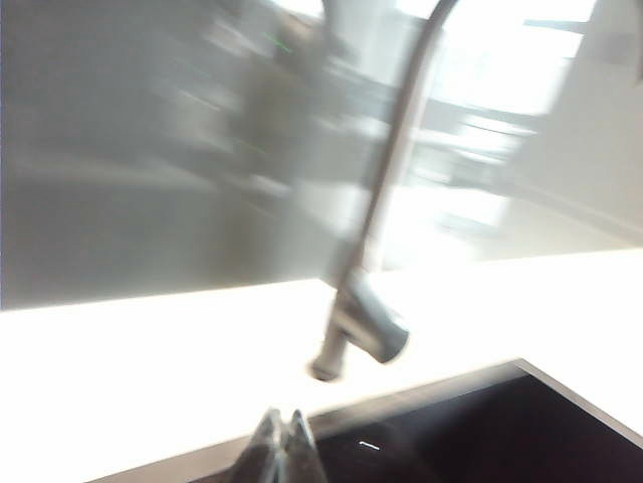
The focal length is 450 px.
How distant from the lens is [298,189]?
443 mm

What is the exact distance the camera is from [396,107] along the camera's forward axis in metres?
0.369

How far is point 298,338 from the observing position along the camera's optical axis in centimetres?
48.4

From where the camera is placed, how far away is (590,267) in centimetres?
85.4

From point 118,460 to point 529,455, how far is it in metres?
0.433

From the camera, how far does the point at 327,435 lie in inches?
14.37

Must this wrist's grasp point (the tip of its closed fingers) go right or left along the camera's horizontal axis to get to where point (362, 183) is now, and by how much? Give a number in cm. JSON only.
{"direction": "right", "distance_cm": 4.3}

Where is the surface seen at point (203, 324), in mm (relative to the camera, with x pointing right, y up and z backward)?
(-117, -75, -420)

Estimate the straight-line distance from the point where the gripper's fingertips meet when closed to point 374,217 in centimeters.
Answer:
30.2

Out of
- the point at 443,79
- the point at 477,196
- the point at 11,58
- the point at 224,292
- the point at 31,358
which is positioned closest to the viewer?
the point at 11,58

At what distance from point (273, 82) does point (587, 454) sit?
47.8cm

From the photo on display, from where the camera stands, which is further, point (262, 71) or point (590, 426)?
point (590, 426)

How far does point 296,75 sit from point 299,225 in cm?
14.2

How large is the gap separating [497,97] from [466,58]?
82mm

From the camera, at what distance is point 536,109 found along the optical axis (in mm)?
613

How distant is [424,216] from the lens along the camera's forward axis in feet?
1.861

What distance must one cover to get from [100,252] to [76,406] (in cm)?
11.6

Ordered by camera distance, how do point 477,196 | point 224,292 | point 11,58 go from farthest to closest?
point 477,196 → point 224,292 → point 11,58

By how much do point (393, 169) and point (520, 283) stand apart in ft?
1.455

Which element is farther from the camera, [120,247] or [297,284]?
[297,284]

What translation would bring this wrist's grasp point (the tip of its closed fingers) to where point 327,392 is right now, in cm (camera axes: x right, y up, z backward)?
(0.6, -9.9, -32.2)

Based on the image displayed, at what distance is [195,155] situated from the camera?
0.375 metres

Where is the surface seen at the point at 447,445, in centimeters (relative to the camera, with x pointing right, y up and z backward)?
(12.4, -21.3, -48.3)

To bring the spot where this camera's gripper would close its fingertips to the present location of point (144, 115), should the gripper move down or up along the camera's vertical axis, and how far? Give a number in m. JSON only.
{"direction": "up", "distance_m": 0.133}

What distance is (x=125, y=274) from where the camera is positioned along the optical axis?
14.87 inches

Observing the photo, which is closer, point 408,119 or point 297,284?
point 408,119

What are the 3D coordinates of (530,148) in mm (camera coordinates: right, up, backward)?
(281, 132, -641)
